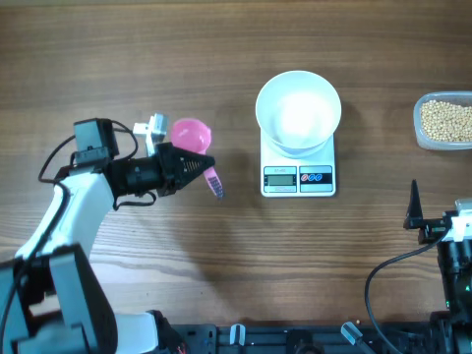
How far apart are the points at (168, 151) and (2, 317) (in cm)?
36.0
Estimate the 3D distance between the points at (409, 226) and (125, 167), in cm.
46.0
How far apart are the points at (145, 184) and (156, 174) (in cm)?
2.4
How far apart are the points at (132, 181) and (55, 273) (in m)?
0.30
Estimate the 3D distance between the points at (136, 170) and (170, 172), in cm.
5.7
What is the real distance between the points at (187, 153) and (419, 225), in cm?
40.2
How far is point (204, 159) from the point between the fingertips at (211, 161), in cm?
1.7
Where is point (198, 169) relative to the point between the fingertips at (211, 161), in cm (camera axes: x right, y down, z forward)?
-2.0, 1.4, -2.5
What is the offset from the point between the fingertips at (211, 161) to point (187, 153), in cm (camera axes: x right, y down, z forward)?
-3.9, -1.3, -2.7
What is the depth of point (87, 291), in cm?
43.6
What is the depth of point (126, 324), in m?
0.59
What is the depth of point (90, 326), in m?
0.43
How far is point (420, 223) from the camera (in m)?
0.69
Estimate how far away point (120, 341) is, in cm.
55.4
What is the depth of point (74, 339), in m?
0.43
